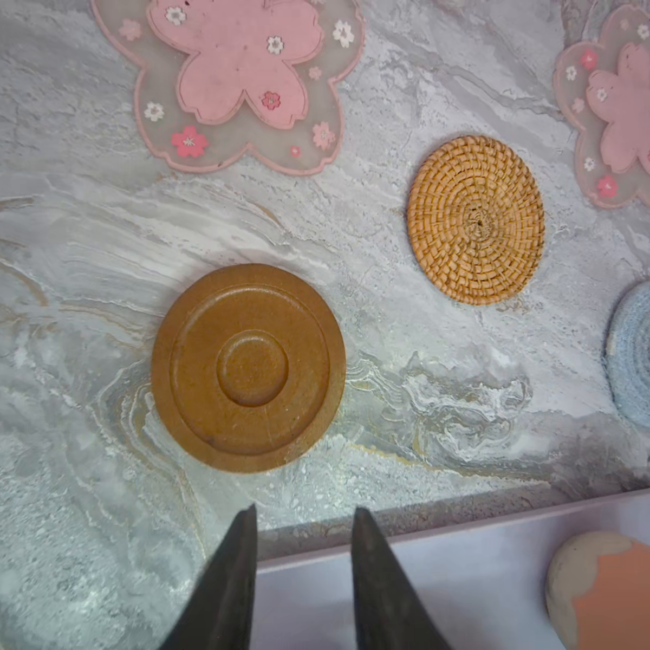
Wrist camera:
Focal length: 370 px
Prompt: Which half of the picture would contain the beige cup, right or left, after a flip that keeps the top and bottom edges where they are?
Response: Left.

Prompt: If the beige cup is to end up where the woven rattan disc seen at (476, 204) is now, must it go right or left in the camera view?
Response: Left.

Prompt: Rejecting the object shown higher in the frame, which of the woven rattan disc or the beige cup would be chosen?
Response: The beige cup.

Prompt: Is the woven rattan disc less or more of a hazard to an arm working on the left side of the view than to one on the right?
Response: Less.

